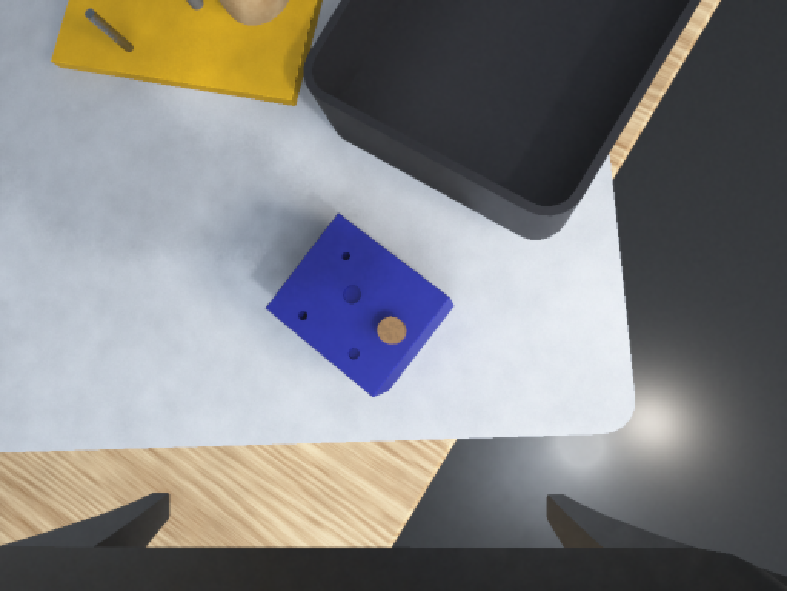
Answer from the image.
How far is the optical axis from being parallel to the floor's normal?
about 11 degrees
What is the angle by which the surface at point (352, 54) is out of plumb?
about 0 degrees
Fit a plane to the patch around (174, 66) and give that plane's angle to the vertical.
about 90 degrees
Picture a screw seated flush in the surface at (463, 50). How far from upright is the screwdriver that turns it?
about 0 degrees
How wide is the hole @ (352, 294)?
about 0.4 inches
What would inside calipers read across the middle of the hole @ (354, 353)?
about 0.2 inches
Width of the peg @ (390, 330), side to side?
about 0.5 inches
